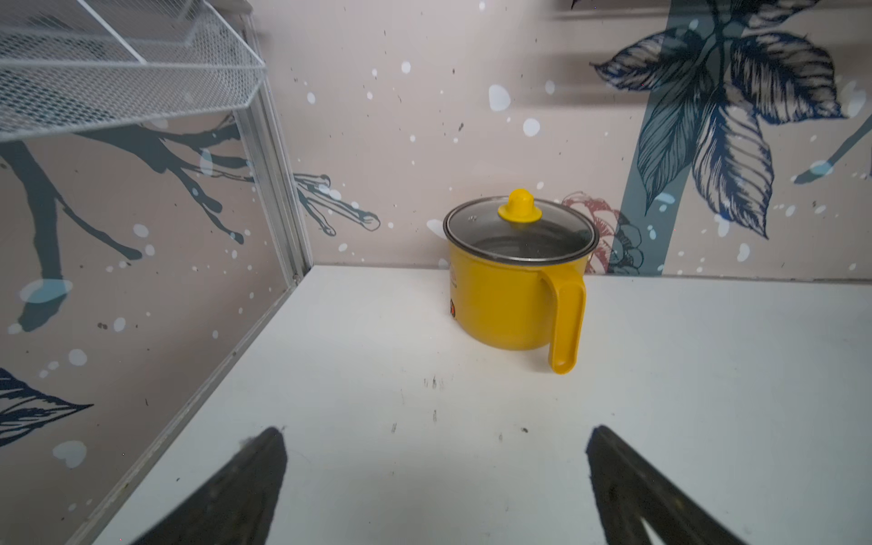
To reach the yellow lidded pot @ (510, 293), the hand has to go right.
In the pointing direction, the distance still to close between the jaws and the yellow lidded pot is 20 centimetres.
